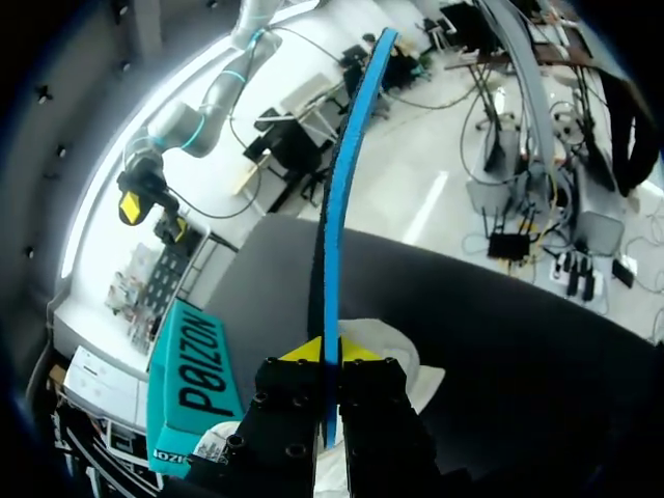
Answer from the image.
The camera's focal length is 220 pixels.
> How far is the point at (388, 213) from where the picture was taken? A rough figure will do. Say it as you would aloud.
one hundred fifty-five centimetres
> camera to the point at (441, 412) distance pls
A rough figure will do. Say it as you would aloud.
fifteen centimetres
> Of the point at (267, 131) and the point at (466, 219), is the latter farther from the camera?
no
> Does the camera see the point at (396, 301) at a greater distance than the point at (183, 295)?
no
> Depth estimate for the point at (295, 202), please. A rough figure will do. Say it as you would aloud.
two hundred eighty centimetres
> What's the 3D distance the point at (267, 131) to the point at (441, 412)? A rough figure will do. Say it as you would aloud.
two hundred twenty-one centimetres
